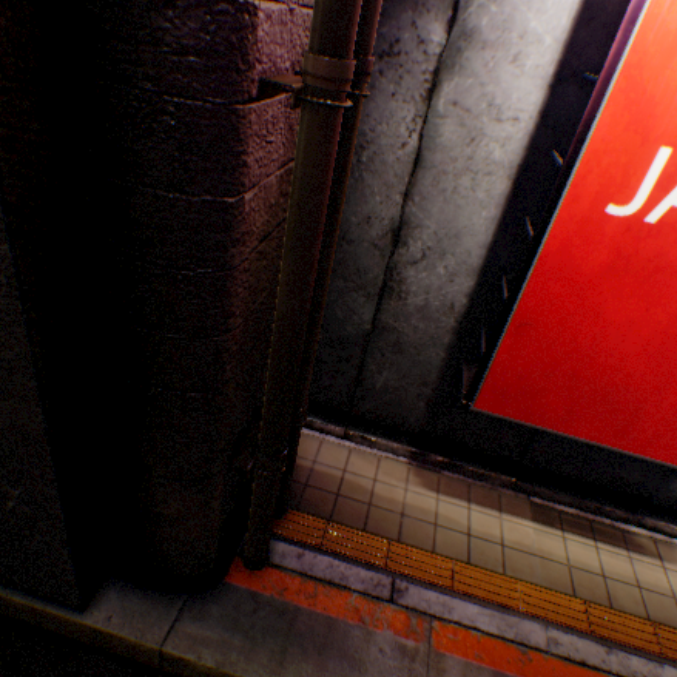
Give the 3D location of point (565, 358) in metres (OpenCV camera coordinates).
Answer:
(1.87, 0.16, 4.04)

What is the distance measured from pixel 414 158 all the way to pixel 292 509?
344 centimetres

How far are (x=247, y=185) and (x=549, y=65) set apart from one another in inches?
104

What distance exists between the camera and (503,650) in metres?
4.08

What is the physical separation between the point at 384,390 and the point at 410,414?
42cm

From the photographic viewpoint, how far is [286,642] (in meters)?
3.85

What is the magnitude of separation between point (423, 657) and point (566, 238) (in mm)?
3444

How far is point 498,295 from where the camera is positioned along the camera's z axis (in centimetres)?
459

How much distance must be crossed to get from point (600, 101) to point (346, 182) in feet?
5.60

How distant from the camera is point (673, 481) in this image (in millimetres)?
5207

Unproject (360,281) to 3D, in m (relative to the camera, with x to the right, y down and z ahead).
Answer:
(0.22, -0.56, 4.85)

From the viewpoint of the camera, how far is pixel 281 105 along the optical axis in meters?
2.61

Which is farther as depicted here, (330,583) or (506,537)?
(506,537)

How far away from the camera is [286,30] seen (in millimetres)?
2380

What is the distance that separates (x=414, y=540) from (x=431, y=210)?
3.14 metres

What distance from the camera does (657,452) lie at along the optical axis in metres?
4.29

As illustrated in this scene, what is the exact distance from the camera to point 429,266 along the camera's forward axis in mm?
4605

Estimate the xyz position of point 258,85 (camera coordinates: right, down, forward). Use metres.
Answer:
(-0.36, -1.14, 2.24)

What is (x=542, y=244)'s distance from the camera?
11.9 ft

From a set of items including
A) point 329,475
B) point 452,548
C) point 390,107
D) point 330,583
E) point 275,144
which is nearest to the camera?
point 275,144

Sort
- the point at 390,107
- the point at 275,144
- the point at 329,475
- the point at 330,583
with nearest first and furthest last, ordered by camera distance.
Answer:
1. the point at 275,144
2. the point at 390,107
3. the point at 330,583
4. the point at 329,475

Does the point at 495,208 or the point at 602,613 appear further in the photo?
the point at 602,613
